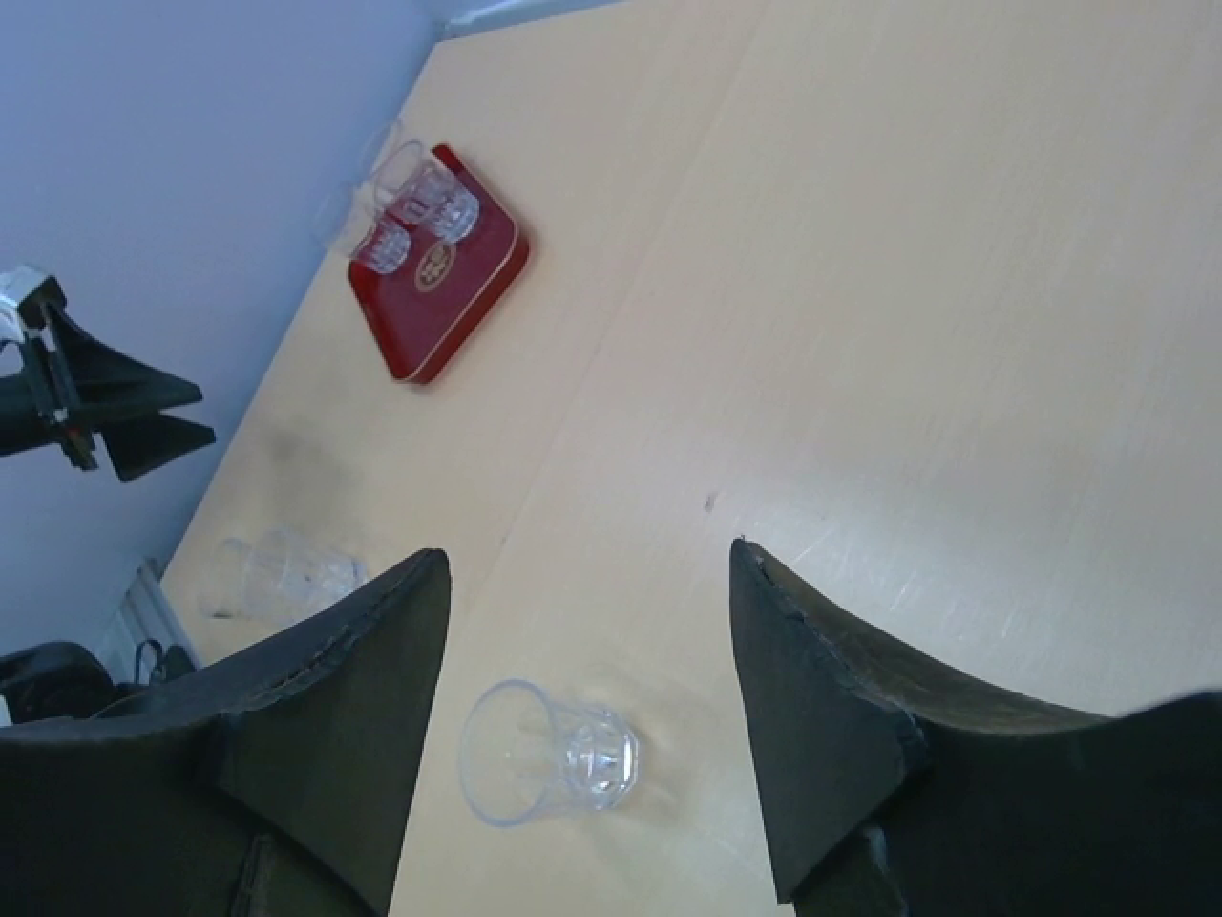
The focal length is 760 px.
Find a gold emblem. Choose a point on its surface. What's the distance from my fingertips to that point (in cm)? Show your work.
Where the fingertips would meet: at (588, 562), depth ≈ 14.9 cm
Gold emblem: at (434, 266), depth ≈ 68.9 cm
Ahead = object depth − fingertip depth = 68.9 − 14.9 = 54.0 cm
Right of the fingertips ≈ -16.0 cm
Down from the fingertips ≈ -20.0 cm
Distance = √(ahead² + right² + down²) = √(54.0² + (-16.0)² + (-20.0)²) = 59.8 cm
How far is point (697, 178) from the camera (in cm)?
50.1
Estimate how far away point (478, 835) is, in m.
0.43
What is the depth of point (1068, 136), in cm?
34.5
